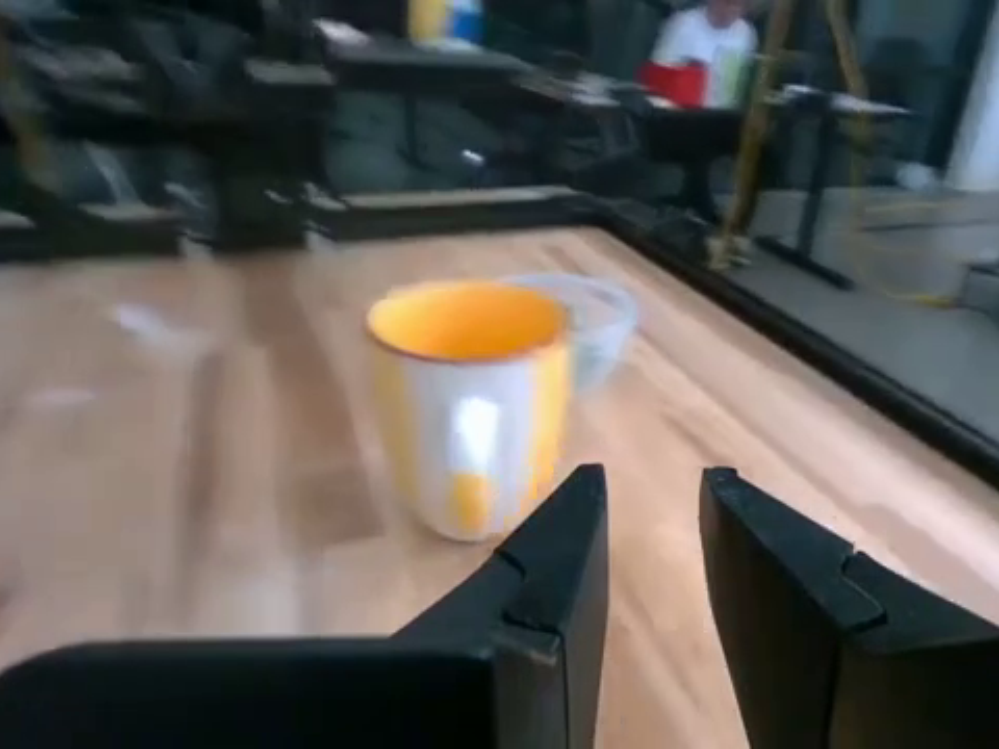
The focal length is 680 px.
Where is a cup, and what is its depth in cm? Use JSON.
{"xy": [469, 336], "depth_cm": 32.2}
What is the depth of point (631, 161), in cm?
329.7
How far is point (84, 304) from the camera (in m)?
0.519
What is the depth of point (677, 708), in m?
0.253
